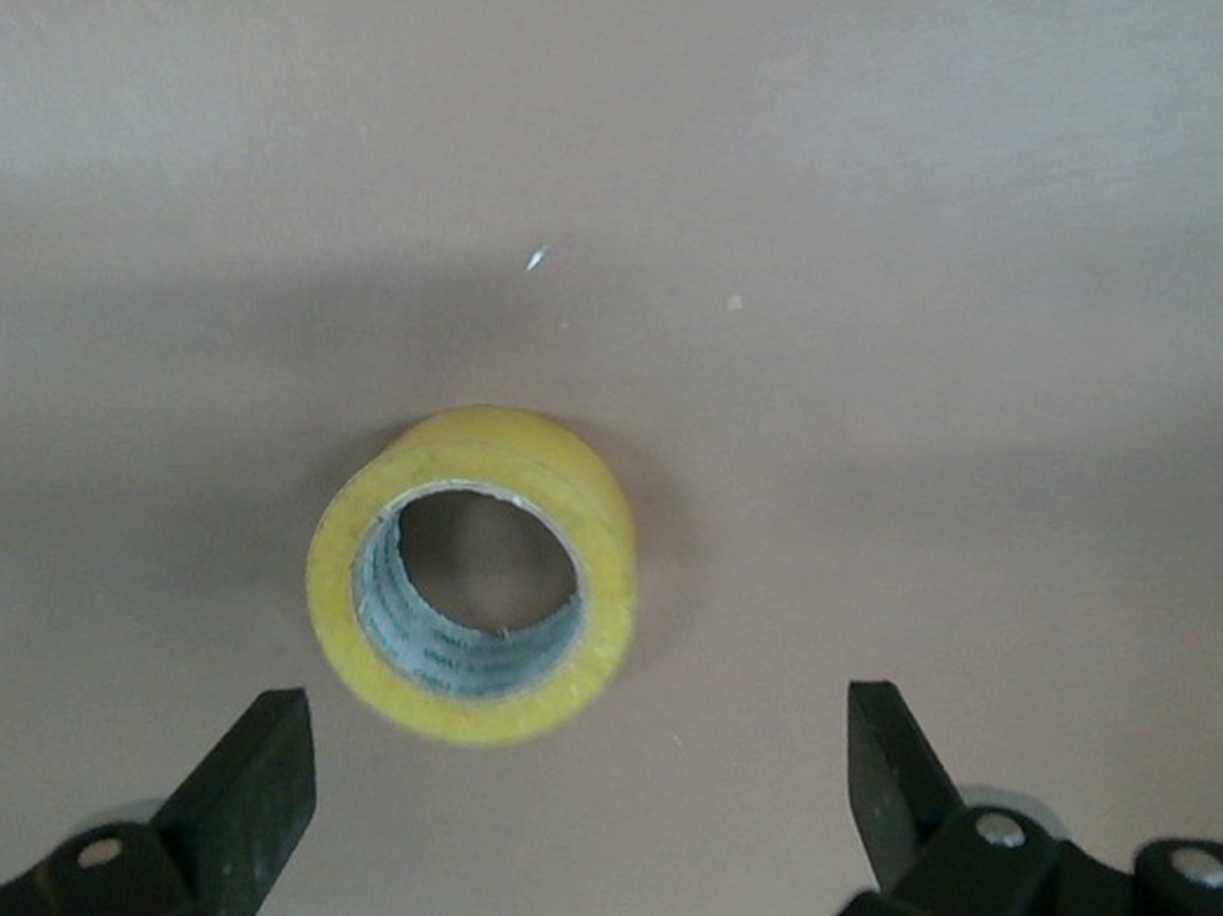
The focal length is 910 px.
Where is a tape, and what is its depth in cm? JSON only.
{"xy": [465, 684], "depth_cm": 31.2}
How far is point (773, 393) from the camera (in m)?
0.329
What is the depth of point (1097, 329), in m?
0.323
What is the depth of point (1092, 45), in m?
0.305
